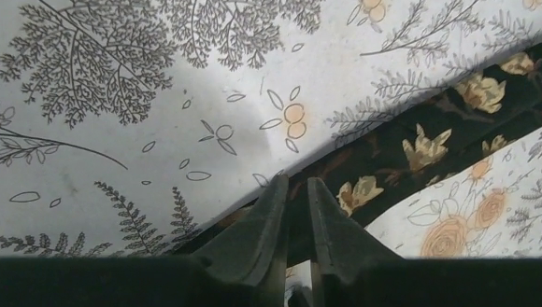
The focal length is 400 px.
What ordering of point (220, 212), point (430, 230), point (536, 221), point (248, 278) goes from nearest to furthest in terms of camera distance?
point (248, 278)
point (220, 212)
point (430, 230)
point (536, 221)

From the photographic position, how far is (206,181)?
0.560ft

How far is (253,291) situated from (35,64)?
0.369 feet

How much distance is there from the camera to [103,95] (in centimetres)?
14.4

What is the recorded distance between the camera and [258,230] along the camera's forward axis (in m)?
0.094

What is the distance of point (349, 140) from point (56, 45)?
0.125m

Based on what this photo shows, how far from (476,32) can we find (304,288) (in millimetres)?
161

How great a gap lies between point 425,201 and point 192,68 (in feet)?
0.505

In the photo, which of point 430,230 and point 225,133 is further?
point 430,230

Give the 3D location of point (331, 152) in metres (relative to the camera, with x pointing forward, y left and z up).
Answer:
(0.189, -0.029, 0.001)

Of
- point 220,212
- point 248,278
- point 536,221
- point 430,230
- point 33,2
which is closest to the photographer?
point 248,278

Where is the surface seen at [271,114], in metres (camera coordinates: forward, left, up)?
(0.171, 0.000, 0.017)

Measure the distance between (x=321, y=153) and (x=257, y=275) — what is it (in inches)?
4.88

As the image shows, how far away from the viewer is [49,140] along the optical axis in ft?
0.468

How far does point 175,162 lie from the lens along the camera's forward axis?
0.162 metres

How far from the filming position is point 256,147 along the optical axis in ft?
0.570

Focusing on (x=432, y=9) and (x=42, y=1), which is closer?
(x=42, y=1)

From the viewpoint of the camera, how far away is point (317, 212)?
106mm

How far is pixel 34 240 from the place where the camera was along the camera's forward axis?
0.153 meters

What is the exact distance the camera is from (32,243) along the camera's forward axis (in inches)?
6.04

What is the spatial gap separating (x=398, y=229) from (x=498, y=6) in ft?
0.436

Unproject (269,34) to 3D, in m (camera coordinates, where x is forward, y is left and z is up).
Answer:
(0.157, 0.000, 0.047)

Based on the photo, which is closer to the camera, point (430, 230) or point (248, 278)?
point (248, 278)
